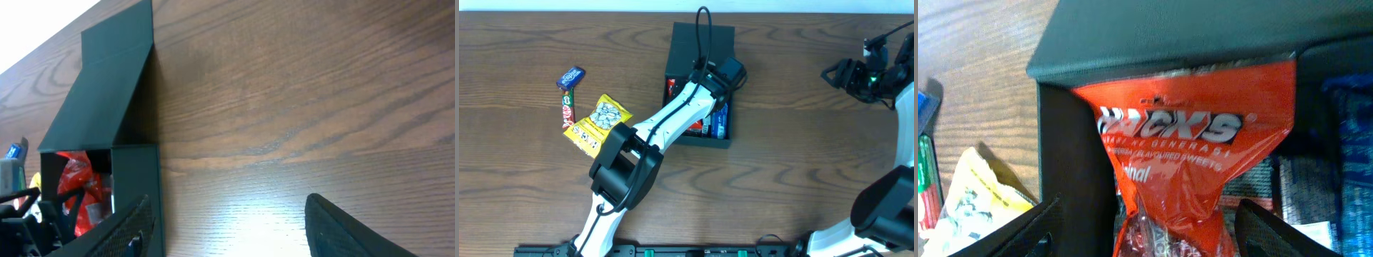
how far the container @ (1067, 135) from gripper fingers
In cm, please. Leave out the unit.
7.0
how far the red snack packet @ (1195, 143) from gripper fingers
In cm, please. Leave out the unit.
4.1
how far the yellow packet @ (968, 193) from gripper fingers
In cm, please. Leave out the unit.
23.1
